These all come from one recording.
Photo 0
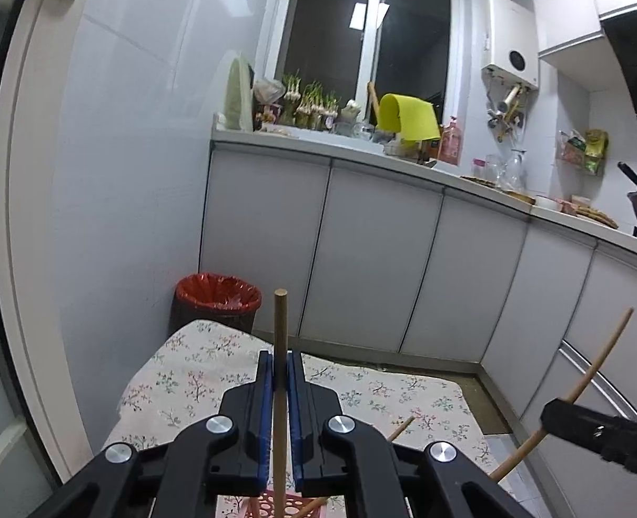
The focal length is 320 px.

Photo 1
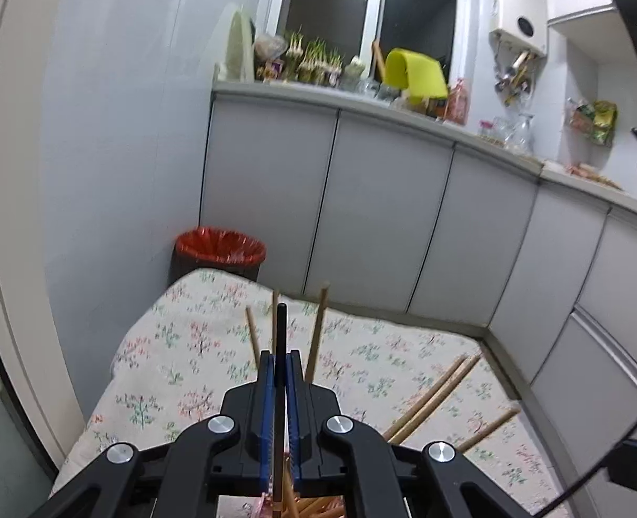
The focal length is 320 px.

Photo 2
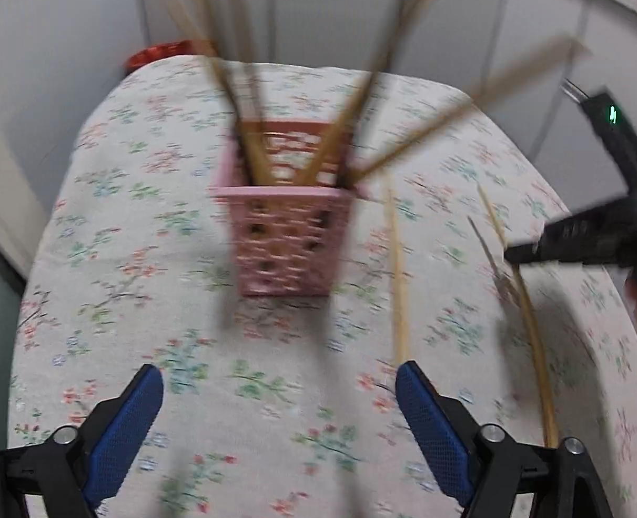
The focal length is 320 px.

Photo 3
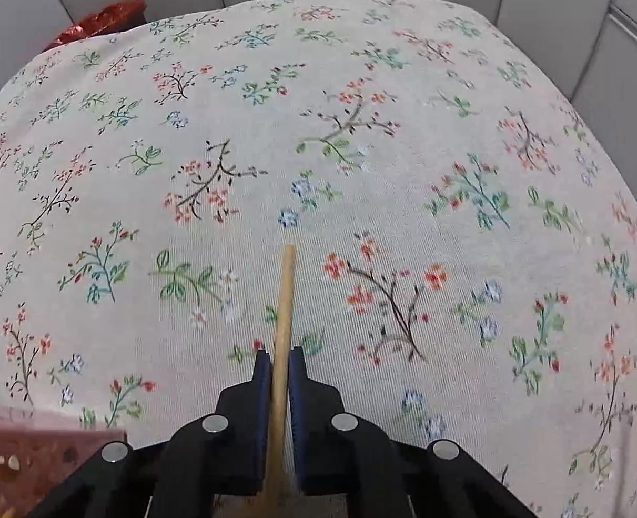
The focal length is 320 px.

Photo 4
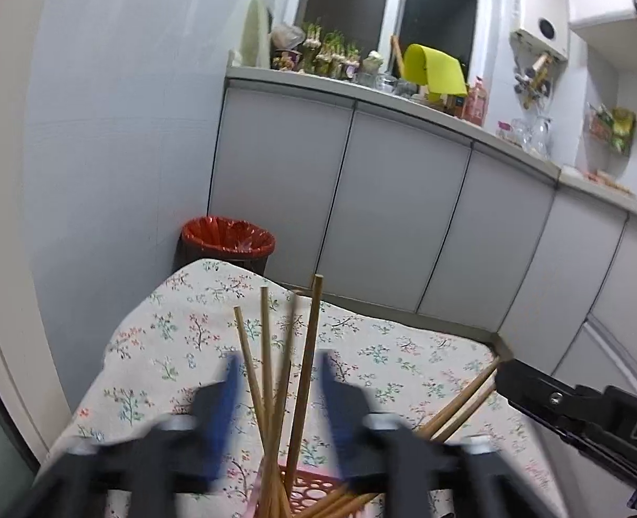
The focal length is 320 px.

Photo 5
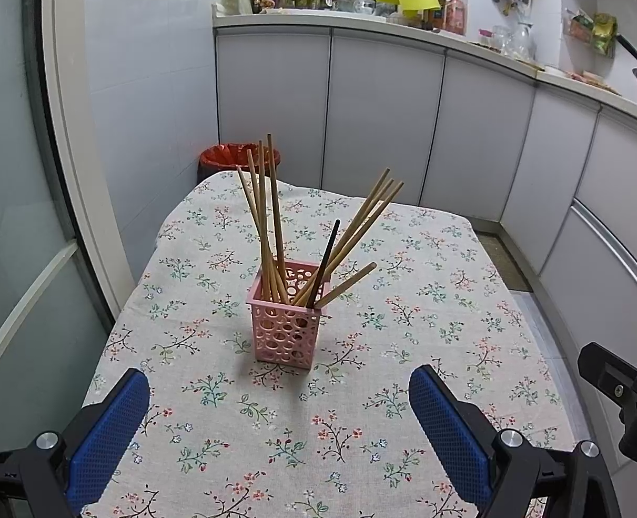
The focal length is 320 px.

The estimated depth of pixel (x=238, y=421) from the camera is 291 mm.
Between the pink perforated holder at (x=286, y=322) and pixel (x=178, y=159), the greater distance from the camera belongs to pixel (x=178, y=159).
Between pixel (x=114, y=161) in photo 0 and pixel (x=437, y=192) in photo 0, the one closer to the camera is pixel (x=114, y=161) in photo 0.
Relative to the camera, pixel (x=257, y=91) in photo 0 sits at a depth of 1398 mm.
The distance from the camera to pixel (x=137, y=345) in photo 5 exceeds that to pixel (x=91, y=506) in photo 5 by 168 mm.
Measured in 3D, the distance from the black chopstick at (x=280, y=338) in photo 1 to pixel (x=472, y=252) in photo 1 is 1138 mm.
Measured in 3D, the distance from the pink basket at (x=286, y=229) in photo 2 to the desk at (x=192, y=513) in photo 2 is 172 mm.
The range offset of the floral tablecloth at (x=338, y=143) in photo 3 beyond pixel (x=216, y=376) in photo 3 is 47 mm.
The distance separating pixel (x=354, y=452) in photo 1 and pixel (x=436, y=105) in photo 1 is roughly 1693 mm.
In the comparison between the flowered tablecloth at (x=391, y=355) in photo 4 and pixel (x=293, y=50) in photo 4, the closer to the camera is the flowered tablecloth at (x=391, y=355) in photo 4.
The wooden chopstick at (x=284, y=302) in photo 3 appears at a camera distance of 127 mm.
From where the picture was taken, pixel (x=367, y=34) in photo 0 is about 1480 mm away.
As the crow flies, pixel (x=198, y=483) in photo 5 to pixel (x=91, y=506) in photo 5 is 114 mm.
